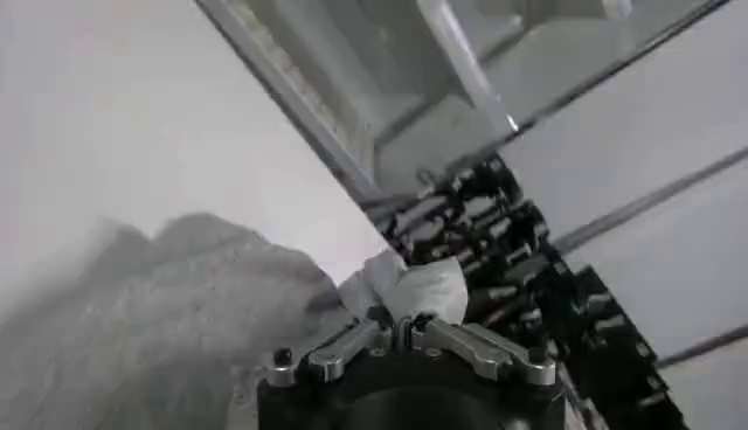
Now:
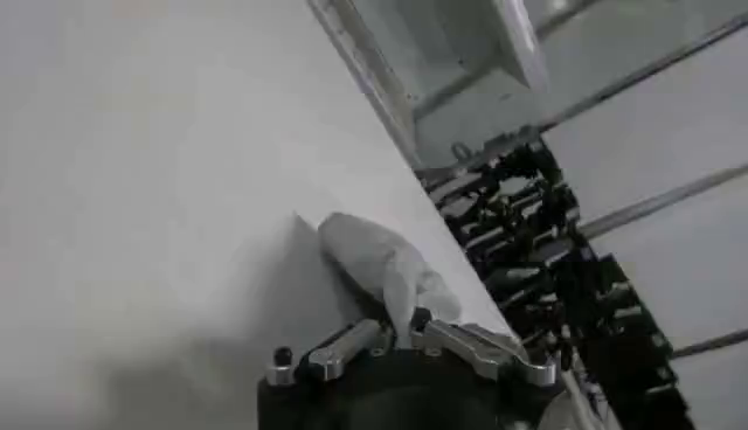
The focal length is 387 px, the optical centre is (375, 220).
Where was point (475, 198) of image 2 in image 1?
[440, 221]
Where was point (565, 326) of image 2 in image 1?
[550, 342]
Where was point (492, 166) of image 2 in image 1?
[455, 188]
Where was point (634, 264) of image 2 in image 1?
[612, 274]
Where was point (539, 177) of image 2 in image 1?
[501, 195]
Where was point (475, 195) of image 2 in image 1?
[439, 218]
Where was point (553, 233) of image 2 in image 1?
[527, 250]
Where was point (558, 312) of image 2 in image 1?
[537, 329]
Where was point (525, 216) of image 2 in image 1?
[494, 235]
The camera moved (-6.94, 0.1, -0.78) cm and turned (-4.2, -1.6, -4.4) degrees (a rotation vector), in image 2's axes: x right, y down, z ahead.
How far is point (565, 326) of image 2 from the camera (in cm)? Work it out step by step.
Same point in image 1: (550, 342)
Lens distortion: small
Corrected for the turn = (550, 342) rotated by (4.2, 1.6, 4.4) degrees = (550, 326)
Parallax in x = 550 - 565 = -15 px
Pixels from centre = 550 - 375 = 175 px
Depth = (focal length * move right - pixels from centre * move ahead) / parallax = (387 * (-6.94) - 175 * (-0.78)) / (-15) = (-2685.78 - (-136.5)) / (-15) = -2549.28 / (-15) = 170.0 cm
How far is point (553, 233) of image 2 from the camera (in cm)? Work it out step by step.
Same point in image 1: (527, 250)
Lens distortion: small
Corrected for the turn = (527, 250) rotated by (4.2, 1.6, 4.4) degrees = (537, 234)
Parallax in x = 537 - 553 = -16 px
Pixels from centre = 537 - 375 = 162 px
Depth = (focal length * move right - pixels from centre * move ahead) / parallax = (387 * (-6.94) - 162 * (-0.78)) / (-16) = (-2685.78 - (-126.36)) / (-16) = -2559.42 / (-16) = 160.0 cm
